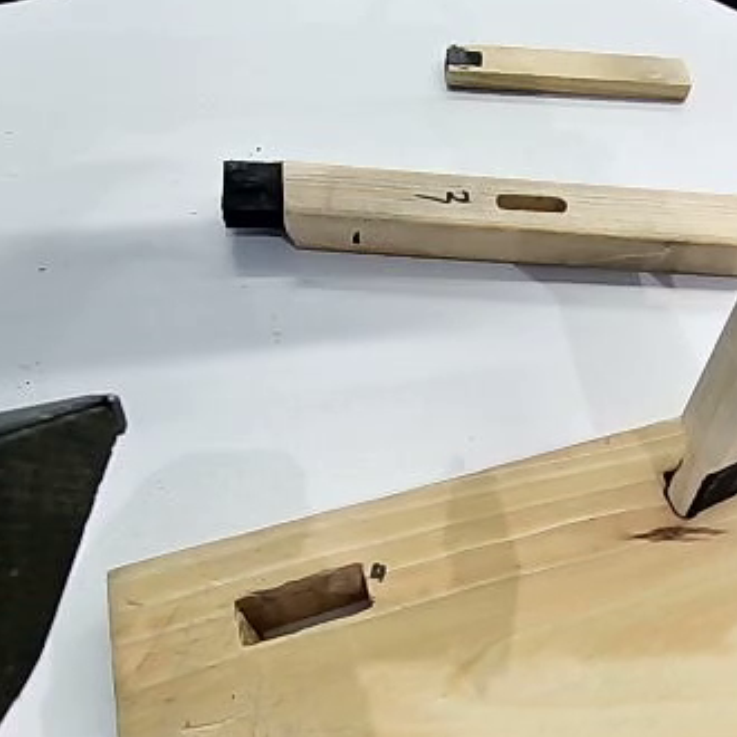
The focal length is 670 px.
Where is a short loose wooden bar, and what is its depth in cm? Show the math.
Position in the image: (568, 72)
Edge pixels: (444, 67), (690, 80)
Apparent size = sqrt((690 - 444)^2 + (80 - 67)^2) = 246 px
True size: about 13.5 cm
Distance = focal length * true size / apparent size = 670 * 13.5 / 246 = 36.8 cm
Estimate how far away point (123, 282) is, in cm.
28.2
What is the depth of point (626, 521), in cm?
21.5
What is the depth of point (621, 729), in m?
0.181
